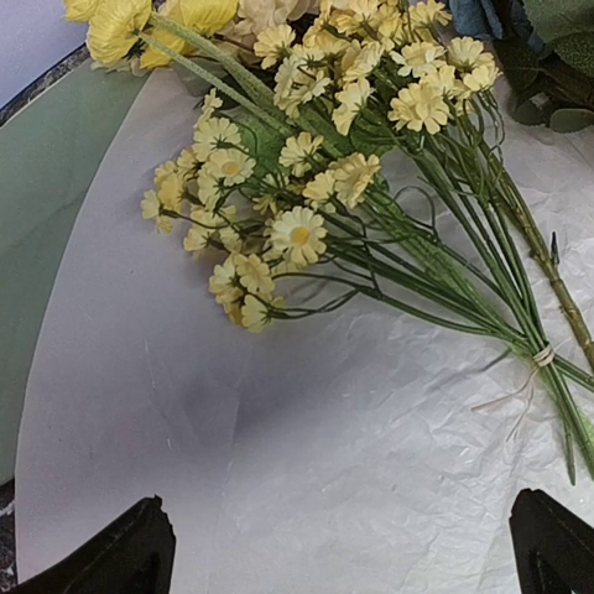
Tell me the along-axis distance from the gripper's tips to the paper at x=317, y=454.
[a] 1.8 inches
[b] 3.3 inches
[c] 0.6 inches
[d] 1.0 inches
b
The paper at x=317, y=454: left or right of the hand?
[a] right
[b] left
b
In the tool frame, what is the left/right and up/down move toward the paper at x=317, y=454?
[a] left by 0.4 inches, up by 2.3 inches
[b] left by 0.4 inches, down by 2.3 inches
b
